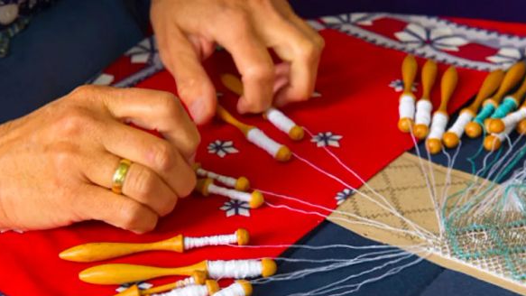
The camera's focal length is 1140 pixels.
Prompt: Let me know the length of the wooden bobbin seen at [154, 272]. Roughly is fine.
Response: 11 cm.

